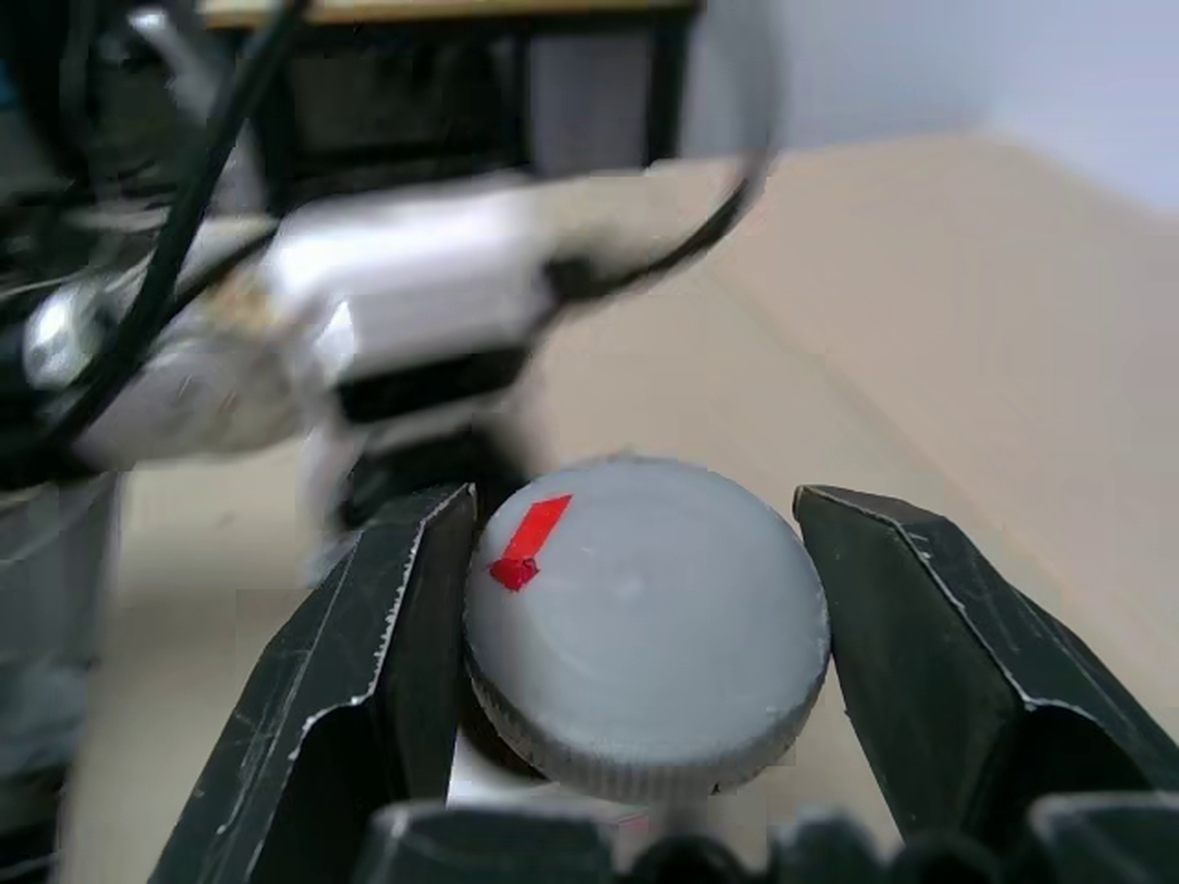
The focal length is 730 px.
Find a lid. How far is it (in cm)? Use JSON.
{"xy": [645, 645], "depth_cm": 8.2}
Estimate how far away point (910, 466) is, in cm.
38.6
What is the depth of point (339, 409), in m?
0.155
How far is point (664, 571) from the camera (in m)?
0.088
